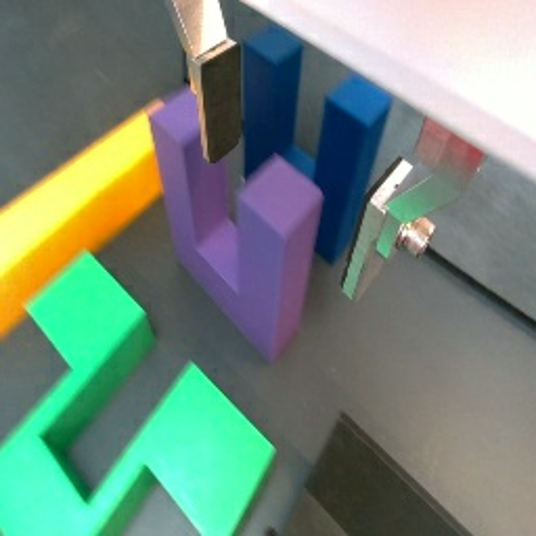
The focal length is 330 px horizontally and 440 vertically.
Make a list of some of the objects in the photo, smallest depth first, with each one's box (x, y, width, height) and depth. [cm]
1. green block: [0, 253, 274, 283]; 16.8 cm
2. purple U-shaped block: [151, 90, 171, 270]; 17.6 cm
3. blue U-shaped block: [243, 27, 149, 235]; 19.0 cm
4. yellow block: [0, 111, 161, 228]; 23.6 cm

